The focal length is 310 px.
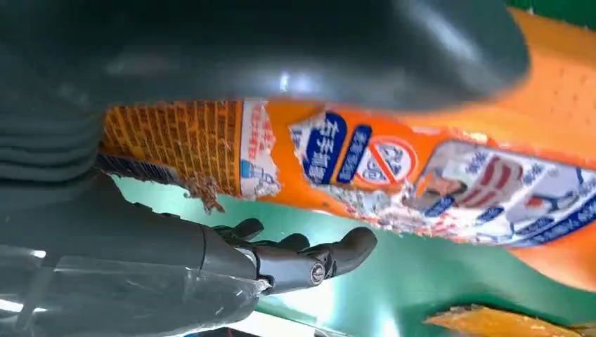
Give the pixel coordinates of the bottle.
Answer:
(393, 155)

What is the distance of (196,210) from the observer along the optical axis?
319 millimetres
